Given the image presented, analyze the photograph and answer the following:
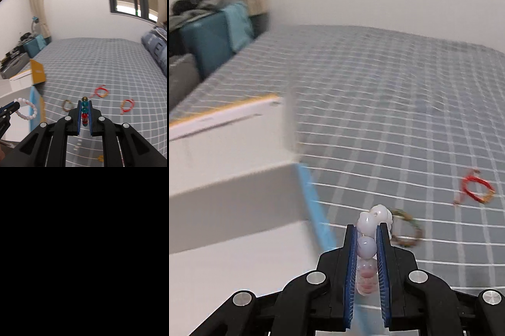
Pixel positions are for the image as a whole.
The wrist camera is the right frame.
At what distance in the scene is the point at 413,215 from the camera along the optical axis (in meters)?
0.356

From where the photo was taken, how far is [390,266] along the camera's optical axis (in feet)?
0.266

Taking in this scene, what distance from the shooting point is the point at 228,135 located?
453 mm

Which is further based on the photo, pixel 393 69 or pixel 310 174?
pixel 393 69

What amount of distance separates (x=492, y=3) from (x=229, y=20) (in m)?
1.205

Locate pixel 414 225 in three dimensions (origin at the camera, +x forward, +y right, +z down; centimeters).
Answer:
(34.2, 11.7, 8.7)

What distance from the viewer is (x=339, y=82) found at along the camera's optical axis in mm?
715

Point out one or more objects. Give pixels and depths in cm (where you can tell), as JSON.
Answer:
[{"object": "pink bracelet", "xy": [369, 232]}, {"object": "box", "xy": [212, 232], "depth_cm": 30.1}]

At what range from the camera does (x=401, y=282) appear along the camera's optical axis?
0.073 m

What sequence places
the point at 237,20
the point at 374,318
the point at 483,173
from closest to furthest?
the point at 374,318 < the point at 483,173 < the point at 237,20

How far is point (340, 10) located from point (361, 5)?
0.346 feet

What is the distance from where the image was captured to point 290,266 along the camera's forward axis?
30.1 centimetres

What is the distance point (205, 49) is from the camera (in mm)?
789

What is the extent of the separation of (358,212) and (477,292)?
8.57 inches

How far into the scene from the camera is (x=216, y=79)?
0.770 metres

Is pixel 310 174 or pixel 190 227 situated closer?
pixel 190 227

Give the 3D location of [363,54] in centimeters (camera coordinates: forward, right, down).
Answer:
(85.1, 9.3, -44.2)

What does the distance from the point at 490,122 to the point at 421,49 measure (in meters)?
0.496
